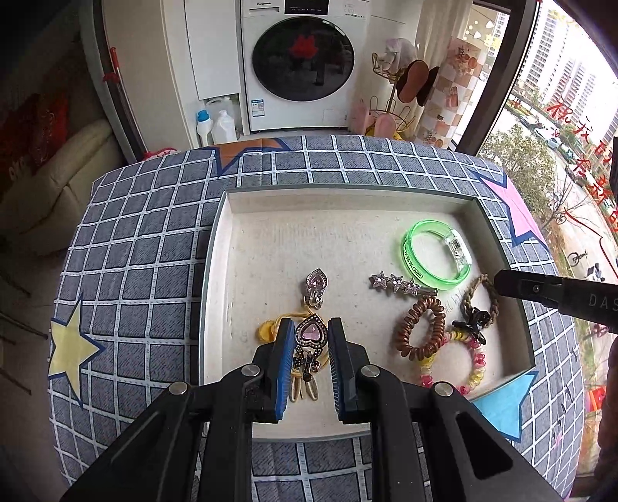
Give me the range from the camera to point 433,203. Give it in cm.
24.5
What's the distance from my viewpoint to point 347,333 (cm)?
18.4
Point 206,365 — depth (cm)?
14.1
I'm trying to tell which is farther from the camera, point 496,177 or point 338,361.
point 496,177
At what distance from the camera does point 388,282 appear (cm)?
20.3
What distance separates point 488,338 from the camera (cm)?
18.3
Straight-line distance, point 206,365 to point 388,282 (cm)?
16.2
